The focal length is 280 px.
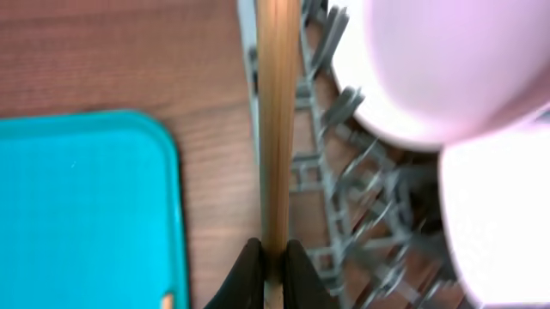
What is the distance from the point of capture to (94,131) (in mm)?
246

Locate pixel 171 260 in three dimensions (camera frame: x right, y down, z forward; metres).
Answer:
(-0.085, 0.090, 0.234)

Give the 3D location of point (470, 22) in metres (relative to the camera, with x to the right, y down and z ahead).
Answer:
(0.101, -0.067, 0.140)

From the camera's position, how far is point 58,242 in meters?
0.236

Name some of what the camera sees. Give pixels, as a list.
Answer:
- wooden chopstick (277,120)

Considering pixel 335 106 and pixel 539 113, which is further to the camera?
pixel 335 106

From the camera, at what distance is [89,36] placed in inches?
10.27

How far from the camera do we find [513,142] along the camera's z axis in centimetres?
13.7

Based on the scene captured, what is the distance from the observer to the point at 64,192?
24.1 centimetres

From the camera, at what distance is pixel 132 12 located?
10.38 inches

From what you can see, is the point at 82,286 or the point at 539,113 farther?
the point at 82,286

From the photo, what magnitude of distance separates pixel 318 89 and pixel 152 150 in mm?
156

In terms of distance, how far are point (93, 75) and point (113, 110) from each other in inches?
1.53

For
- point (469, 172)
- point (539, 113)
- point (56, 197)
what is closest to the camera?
point (539, 113)

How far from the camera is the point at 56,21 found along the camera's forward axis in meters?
0.263

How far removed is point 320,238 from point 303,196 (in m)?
0.037

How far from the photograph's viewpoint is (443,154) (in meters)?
0.148

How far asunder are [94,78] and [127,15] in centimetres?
6.8
